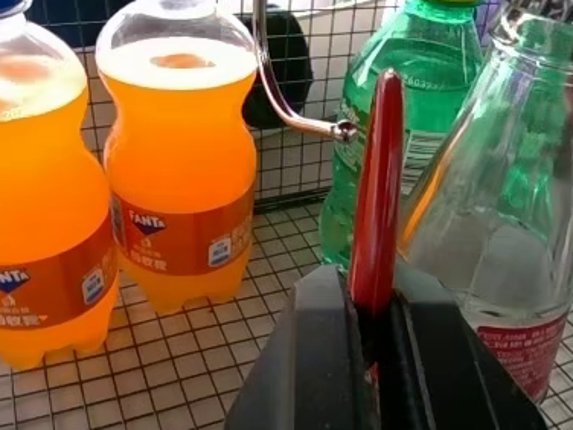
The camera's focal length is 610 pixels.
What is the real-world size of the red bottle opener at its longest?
Approximately 0.033 m.

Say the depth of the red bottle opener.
Approximately 0.079 m.

